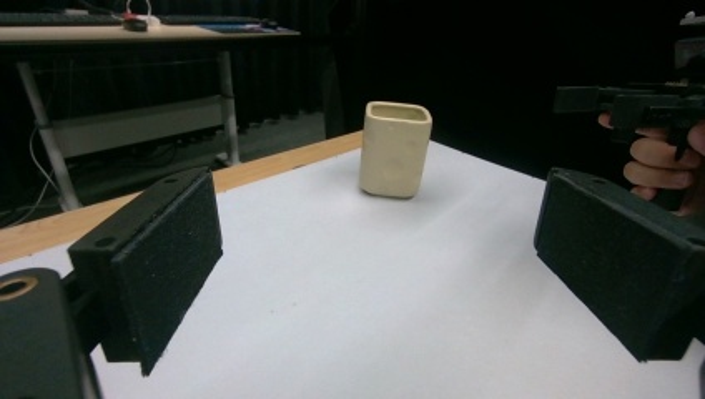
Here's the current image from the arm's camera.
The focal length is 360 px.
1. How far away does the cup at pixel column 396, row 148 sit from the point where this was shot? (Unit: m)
0.442 meters, roughly.
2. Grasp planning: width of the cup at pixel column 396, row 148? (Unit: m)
Best guess: 0.080 meters.
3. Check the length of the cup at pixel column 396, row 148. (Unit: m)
Around 0.131 meters, longest side.
